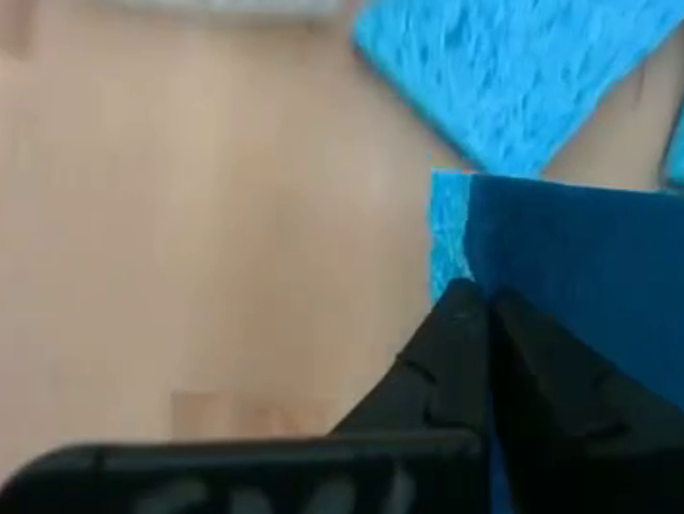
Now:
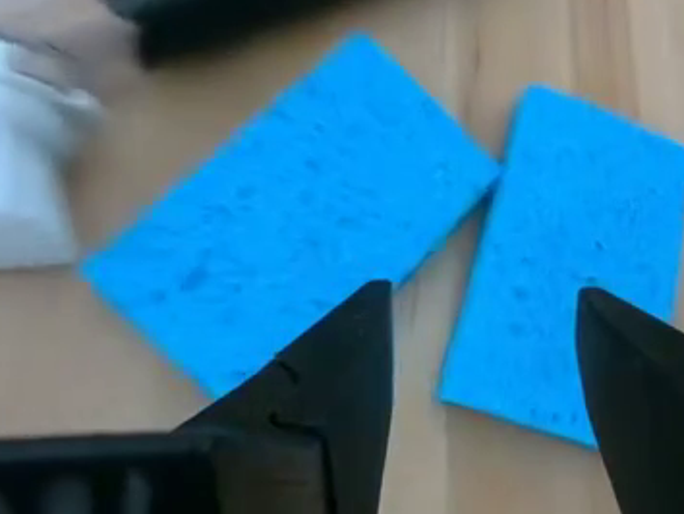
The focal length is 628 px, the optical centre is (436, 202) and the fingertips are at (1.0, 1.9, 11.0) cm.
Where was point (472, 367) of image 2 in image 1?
out of view
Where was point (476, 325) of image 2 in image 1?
out of view
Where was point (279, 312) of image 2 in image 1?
[530, 80]
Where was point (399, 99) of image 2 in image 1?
out of view
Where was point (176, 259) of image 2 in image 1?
[436, 20]
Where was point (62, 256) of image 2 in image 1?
[335, 6]
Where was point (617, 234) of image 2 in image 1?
out of view
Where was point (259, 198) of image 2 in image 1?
out of view
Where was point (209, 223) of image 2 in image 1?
out of view
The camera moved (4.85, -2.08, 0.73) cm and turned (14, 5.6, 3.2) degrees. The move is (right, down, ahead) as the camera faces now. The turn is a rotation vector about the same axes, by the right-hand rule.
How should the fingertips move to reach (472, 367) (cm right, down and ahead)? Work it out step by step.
In image 1: out of view, so can't triangulate
Estimated depth ≈ 17.4 cm
Right of the camera = (x − centre x) × depth ÷ focal length = (472 − 436) × 17.4 ÷ 628 = 1.0 cm
Down from the camera = (y − centre y) × depth ÷ focal length = (367 − 202) × 17.4 ÷ 628 = 4.6 cm
Offset = (right, down, depth) − fingertips = (1.0, 4.6, 17.4) − (1.0, 1.9, 11.0) = (0.0, 2.7, 6.4) cm
Would closing now pinch that exact spot? no
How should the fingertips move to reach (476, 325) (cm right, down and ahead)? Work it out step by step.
In image 1: out of view, so can't triangulate
Estimated depth ≈ 17.7 cm
Right of the camera = (x − centre x) × depth ÷ focal length = (476 − 436) × 17.7 ÷ 628 = 1.1 cm
Down from the camera = (y − centre y) × depth ÷ focal length = (325 − 202) × 17.7 ÷ 628 = 3.5 cm
Offset = (right, down, depth) − fingertips = (1.1, 3.5, 17.7) − (1.0, 1.9, 11.0) = (0.1, 1.6, 6.7) cm
Would closing now pinch that exact spot? no
